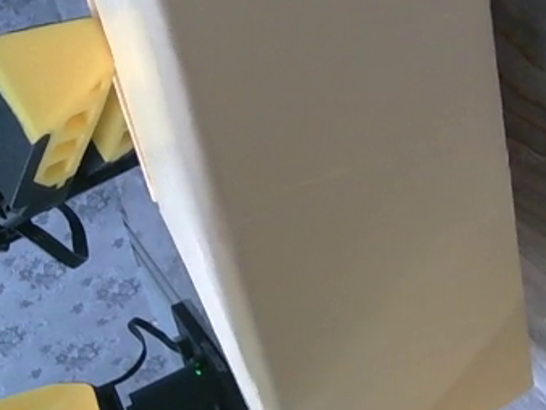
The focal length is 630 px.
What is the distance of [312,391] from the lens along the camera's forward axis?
0.290 feet

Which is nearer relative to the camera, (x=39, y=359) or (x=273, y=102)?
(x=273, y=102)

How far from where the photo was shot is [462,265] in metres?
0.090

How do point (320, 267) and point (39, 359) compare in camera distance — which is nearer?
point (320, 267)

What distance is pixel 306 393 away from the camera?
88 millimetres

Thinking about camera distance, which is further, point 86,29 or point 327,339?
point 86,29

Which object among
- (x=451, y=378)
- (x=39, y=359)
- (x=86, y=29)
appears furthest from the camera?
(x=39, y=359)

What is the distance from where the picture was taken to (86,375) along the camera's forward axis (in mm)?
785

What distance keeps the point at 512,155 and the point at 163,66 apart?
67 millimetres

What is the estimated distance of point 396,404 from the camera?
3.69 inches

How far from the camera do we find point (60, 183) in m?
0.239

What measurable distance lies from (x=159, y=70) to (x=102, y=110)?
17.6 cm

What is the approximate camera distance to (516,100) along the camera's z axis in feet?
0.338

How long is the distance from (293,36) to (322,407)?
0.051 meters

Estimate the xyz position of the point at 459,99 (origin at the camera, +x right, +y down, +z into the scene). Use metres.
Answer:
(0.025, -0.014, 0.081)

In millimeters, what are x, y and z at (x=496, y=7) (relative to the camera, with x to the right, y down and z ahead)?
(37, -33, 99)

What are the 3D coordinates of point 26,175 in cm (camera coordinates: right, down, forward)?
(-7.9, -1.0, 21.5)

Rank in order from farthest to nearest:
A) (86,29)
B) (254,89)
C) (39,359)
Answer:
(39,359) > (86,29) > (254,89)

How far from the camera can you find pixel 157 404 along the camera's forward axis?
1.515 ft

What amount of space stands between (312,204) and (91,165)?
0.197 m

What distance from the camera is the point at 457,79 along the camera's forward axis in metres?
0.080

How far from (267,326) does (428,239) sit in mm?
25

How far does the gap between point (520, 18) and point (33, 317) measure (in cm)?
72.4
